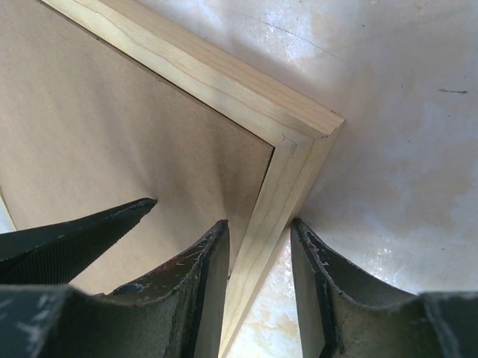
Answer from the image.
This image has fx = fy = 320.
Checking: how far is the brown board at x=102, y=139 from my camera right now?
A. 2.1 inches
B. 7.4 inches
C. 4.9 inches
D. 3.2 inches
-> B. 7.4 inches
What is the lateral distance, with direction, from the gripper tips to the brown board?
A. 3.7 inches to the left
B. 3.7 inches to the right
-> A. 3.7 inches to the left
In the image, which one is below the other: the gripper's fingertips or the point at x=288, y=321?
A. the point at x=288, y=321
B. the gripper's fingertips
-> A. the point at x=288, y=321
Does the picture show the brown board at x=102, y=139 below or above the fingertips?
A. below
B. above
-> B. above
